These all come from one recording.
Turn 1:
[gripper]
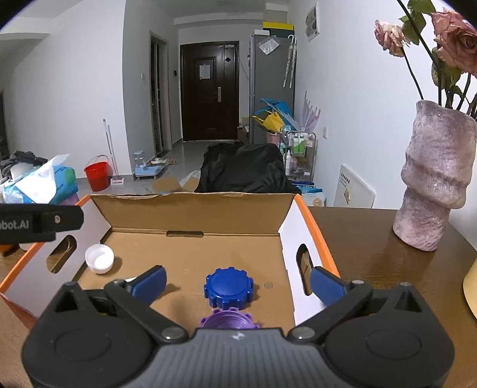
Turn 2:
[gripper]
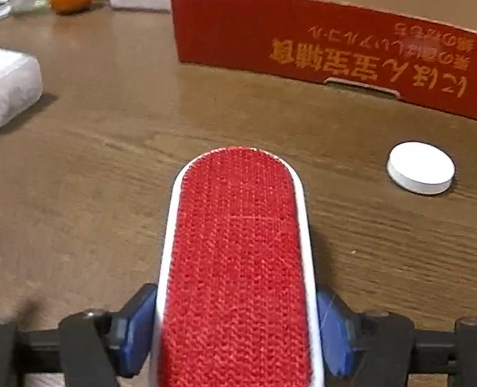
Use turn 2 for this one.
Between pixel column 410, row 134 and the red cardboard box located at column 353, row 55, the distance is 8 cm.
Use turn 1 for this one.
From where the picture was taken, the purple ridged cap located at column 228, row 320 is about 18 cm away.
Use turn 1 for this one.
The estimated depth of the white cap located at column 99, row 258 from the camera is 25 cm.
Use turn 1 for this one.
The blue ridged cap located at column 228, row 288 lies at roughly 22 cm from the camera.
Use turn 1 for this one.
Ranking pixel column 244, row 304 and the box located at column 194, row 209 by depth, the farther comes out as the box located at column 194, row 209.
